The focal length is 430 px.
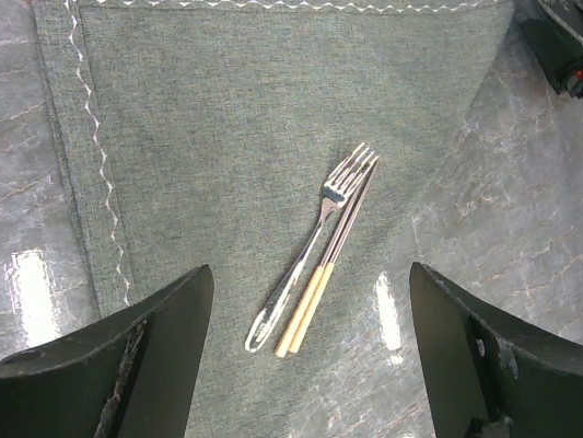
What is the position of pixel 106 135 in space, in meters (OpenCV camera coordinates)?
(-0.127, -0.058, 0.302)

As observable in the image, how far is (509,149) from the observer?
0.467 metres

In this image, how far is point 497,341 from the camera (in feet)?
0.262

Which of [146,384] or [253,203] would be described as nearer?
[146,384]

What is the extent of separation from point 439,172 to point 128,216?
0.957 ft

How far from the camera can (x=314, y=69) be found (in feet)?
1.211

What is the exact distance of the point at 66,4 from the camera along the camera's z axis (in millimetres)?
294

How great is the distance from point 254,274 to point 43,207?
0.153 meters

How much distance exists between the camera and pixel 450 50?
0.433 m

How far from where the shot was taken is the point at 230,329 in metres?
0.336

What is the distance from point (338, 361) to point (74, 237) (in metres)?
0.233

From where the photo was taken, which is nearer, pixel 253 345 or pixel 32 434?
pixel 32 434

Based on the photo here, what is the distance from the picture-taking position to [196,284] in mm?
132

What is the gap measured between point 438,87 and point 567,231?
25.7cm

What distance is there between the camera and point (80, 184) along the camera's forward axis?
29.5 centimetres

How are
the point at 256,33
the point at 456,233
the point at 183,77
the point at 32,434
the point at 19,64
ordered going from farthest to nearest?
the point at 456,233, the point at 256,33, the point at 183,77, the point at 19,64, the point at 32,434

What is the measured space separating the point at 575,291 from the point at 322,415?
37.0 centimetres

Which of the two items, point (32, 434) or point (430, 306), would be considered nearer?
point (32, 434)

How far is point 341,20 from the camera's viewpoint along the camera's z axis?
0.381 meters

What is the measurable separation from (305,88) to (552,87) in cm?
29.1

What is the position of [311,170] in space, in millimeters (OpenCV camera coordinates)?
(17, -41, 367)

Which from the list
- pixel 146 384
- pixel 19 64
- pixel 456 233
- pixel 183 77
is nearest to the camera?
pixel 146 384

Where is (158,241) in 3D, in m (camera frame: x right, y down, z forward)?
(-0.096, 0.016, 0.314)
